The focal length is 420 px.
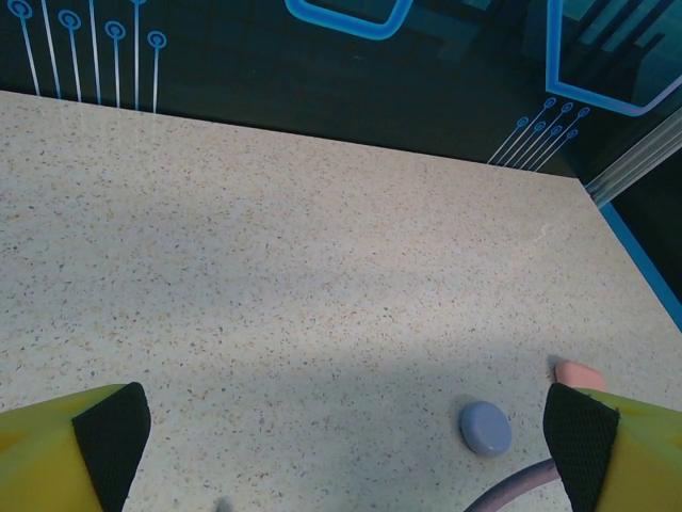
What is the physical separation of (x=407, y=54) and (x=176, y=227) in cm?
32.8

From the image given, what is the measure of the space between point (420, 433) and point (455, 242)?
0.255 m

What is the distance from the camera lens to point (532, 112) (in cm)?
60.7

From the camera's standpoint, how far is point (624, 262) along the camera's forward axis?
66.8cm

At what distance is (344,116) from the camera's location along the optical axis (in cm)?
54.1

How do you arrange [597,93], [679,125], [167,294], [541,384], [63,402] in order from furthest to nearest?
[679,125] → [597,93] → [541,384] → [167,294] → [63,402]

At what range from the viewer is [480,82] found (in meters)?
0.540

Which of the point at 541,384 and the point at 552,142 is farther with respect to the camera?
the point at 552,142

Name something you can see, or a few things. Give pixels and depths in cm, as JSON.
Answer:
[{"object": "pink case", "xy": [579, 373], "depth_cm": 45.8}, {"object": "blue case", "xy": [485, 428], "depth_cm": 37.8}]

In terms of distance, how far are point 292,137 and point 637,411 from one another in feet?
1.664

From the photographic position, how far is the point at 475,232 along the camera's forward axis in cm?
56.8

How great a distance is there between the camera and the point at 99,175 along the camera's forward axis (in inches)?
15.69

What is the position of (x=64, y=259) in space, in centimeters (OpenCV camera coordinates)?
(-23.0, 0.4, 34.2)

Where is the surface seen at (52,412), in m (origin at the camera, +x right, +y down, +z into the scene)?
(-0.054, 0.029, 0.077)

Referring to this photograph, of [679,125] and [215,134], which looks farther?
[679,125]

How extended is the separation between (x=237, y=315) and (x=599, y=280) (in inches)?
21.10

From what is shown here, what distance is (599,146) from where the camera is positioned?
2.315 ft

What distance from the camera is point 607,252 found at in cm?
66.8
